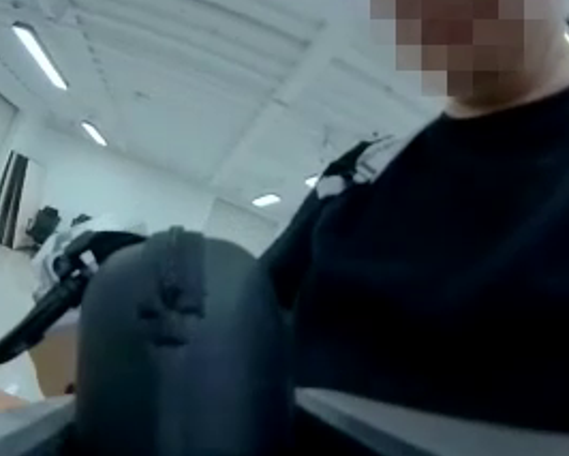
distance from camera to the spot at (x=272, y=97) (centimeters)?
It's roughly 245.2 cm from the lens.
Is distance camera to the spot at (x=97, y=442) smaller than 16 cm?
yes
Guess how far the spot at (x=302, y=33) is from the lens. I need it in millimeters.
About 1791 mm from the camera.
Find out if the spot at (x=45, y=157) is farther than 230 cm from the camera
yes
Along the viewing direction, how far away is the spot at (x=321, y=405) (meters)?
Roughly 0.097 m.
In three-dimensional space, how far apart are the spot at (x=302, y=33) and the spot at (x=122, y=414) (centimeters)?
Looks like 209.4 cm.
